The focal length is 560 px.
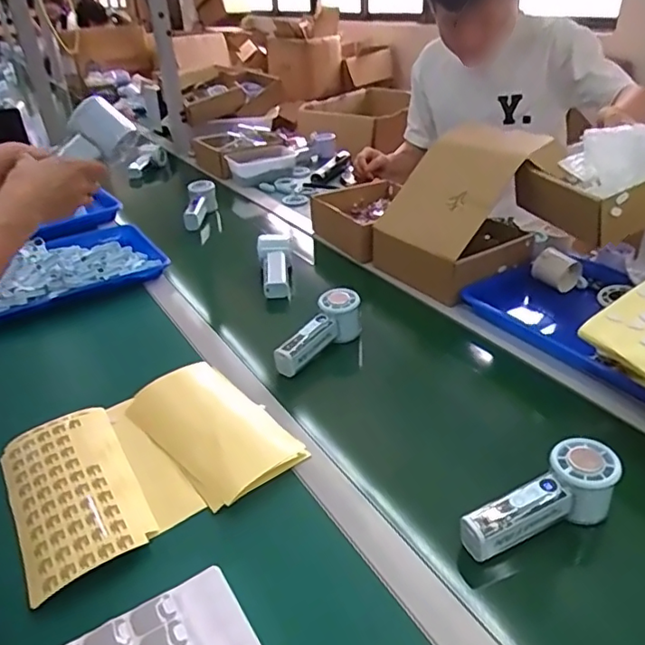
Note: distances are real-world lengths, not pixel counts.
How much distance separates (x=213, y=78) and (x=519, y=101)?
1.037m

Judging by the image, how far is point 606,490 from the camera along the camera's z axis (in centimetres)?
50.9

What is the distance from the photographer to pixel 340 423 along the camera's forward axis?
1175mm

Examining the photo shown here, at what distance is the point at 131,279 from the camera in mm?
939

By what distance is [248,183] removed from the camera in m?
1.391

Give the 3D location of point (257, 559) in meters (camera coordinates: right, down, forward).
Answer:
(-0.063, 0.230, 0.543)

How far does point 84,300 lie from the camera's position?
915 mm

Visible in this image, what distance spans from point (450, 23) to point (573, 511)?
114.0cm

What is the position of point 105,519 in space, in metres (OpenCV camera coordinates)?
(-0.207, 0.188, 0.533)

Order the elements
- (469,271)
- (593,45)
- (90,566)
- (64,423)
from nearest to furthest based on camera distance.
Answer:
(90,566), (64,423), (469,271), (593,45)

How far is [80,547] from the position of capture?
50.9cm

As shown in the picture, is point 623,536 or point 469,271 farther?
point 469,271

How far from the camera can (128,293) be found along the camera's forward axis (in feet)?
3.050

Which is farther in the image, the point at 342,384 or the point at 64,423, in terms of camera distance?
the point at 342,384

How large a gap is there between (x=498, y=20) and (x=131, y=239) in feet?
2.966

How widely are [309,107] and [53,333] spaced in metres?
1.563

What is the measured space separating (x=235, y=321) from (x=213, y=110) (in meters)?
0.609

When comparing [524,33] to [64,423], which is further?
[524,33]

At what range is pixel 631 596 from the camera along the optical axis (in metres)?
0.609

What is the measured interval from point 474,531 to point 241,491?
0.223 m

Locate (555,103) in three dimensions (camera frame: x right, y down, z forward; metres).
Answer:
(0.516, -0.483, 1.261)

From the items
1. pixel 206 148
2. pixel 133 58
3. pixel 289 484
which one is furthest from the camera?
pixel 133 58

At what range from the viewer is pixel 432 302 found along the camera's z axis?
862 mm
